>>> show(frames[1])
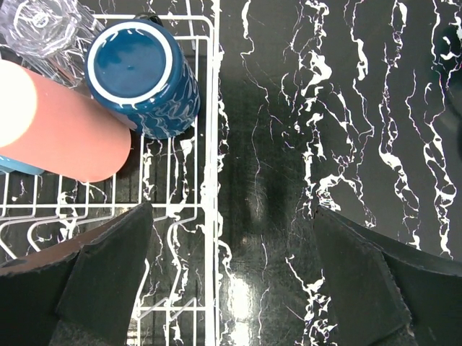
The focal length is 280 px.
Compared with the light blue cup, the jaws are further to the right in the image.
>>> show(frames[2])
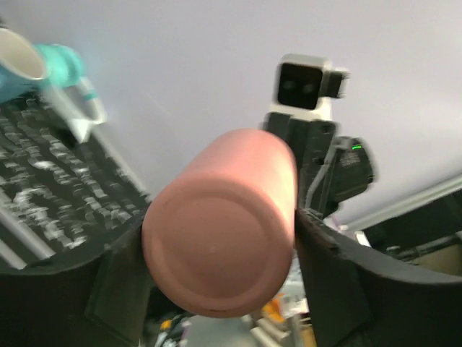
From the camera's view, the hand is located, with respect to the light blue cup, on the right.
